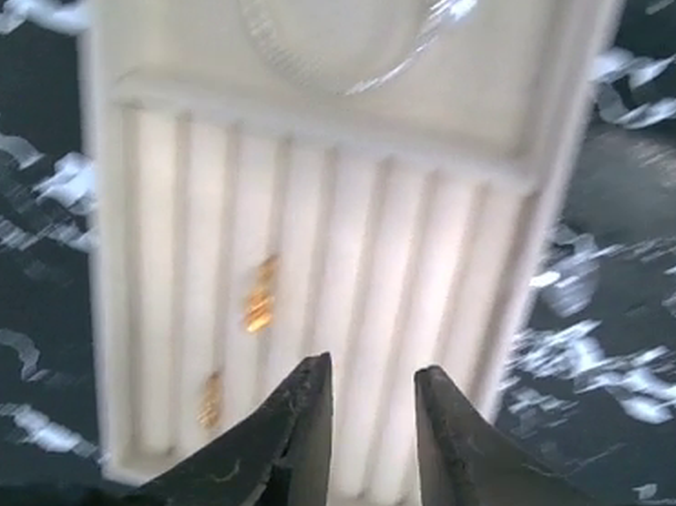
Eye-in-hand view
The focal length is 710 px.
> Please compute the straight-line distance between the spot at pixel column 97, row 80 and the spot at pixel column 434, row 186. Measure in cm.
Approx. 10.1 centimetres
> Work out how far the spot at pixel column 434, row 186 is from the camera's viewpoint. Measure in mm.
Approx. 216 millimetres
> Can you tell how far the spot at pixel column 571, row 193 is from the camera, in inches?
Approx. 8.6 inches
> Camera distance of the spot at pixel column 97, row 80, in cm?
Approx. 20.7 centimetres
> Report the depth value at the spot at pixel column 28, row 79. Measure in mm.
Approx. 239 millimetres
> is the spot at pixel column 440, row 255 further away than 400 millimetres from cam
Nope
